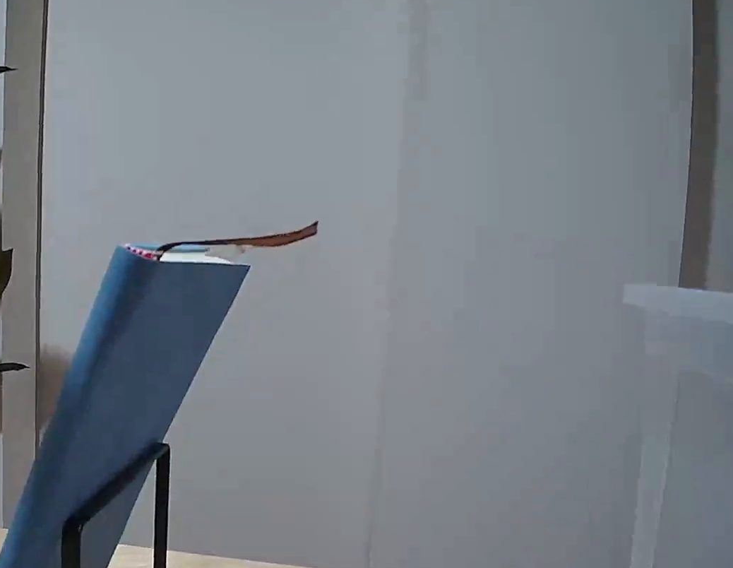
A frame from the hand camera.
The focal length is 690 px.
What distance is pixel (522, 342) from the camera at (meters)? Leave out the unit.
1.36

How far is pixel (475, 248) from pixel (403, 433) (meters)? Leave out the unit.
0.37

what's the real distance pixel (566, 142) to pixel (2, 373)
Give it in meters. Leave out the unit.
1.17

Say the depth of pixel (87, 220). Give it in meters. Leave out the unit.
1.47

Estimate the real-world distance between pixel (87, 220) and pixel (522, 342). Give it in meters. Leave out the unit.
0.94

